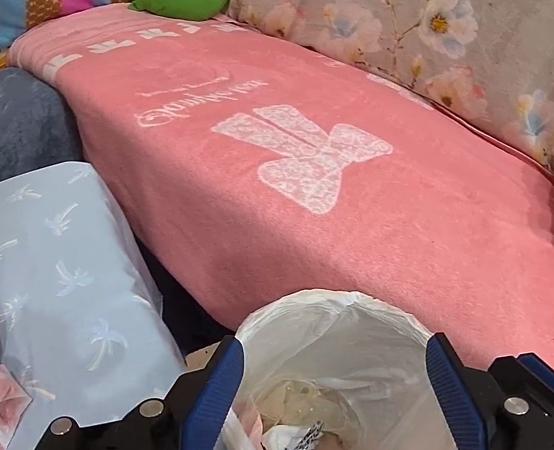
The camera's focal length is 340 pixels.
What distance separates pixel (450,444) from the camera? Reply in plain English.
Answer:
Roughly 25.1 centimetres.
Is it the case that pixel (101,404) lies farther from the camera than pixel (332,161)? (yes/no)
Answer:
no
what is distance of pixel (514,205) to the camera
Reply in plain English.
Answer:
Around 53.6 centimetres.
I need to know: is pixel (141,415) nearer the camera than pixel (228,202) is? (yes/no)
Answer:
yes
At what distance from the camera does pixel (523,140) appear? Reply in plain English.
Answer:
About 70.1 centimetres from the camera.
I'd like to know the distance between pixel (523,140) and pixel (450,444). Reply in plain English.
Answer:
The distance is about 79.1 centimetres.
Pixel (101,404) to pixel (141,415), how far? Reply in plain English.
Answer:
approx 21.5 centimetres
